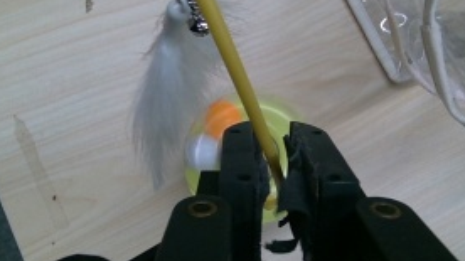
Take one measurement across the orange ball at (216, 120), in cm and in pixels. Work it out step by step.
Actual size: about 2.6 cm
Edges: (205, 130), (234, 105)
Size in the image = sqrt((234 - 205)^2 + (130 - 105)^2) = 38 px
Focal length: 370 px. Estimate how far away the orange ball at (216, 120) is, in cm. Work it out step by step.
Depth = focal length * actual size / size in the image = 370 * 2.6 / 38 = 25.3 cm
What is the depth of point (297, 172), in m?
0.10
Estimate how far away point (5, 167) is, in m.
0.27
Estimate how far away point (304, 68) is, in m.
0.30
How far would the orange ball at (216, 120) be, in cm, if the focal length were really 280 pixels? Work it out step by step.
Depth = focal length * actual size / size in the image = 280 * 2.6 / 38 = 19.2 cm
